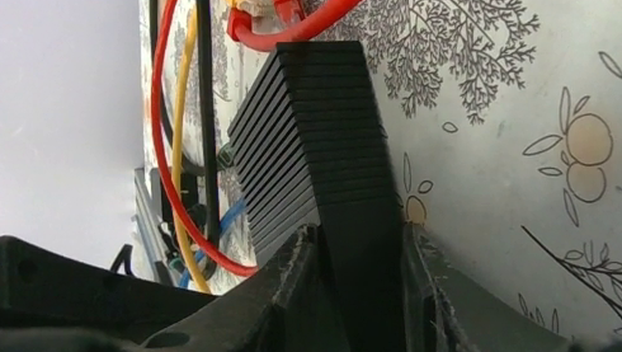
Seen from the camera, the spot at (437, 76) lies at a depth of 5.4 inches.
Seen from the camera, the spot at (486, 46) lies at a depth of 4.6 inches.
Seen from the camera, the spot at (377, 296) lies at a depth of 5.5 inches.
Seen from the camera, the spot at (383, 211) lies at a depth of 5.8 inches.
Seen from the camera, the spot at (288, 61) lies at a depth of 6.2 inches.
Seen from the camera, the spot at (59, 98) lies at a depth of 27.5 inches.
